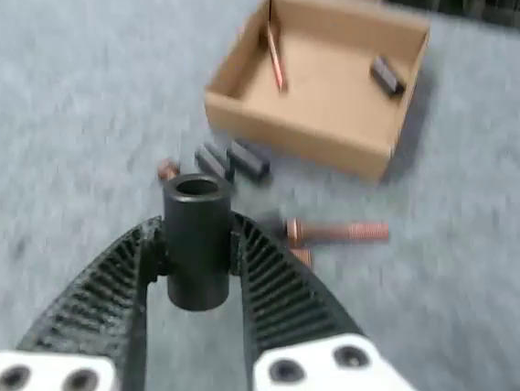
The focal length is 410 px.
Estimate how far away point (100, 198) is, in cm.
33.8
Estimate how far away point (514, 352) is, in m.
0.251
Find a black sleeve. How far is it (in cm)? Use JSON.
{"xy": [197, 256], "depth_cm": 11.9}
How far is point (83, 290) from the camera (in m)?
0.094
